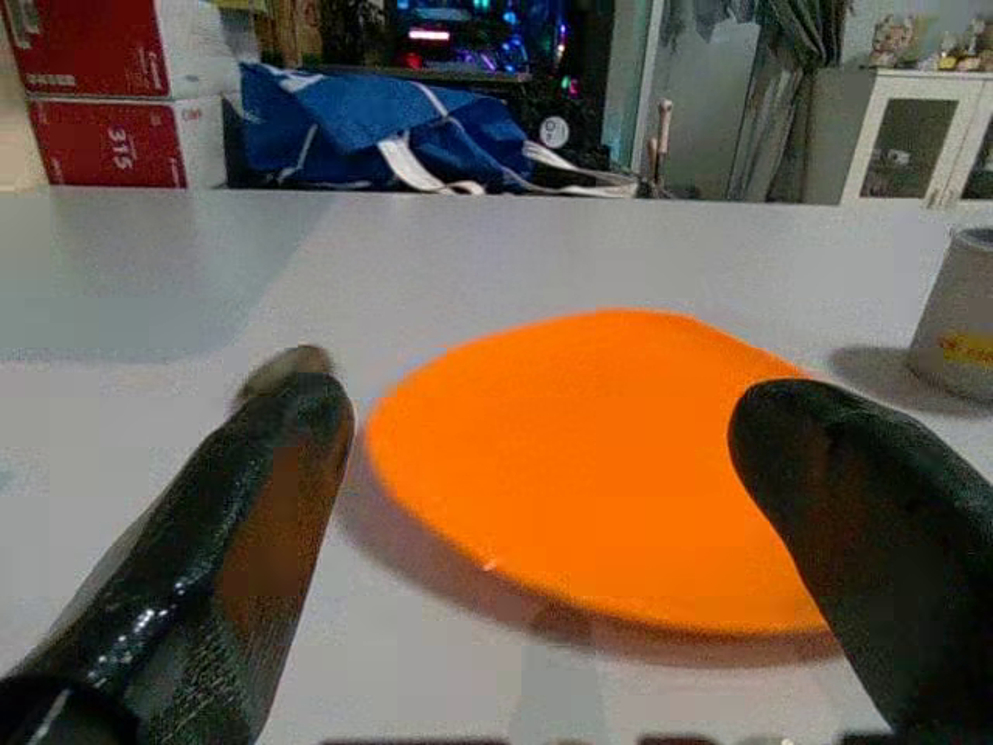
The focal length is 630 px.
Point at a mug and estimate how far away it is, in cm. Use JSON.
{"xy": [962, 312], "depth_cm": 33.2}
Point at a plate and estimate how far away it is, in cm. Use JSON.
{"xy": [591, 452], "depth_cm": 26.8}
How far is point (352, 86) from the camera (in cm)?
80.7
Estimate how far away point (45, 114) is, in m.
0.696
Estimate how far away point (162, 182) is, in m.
0.733
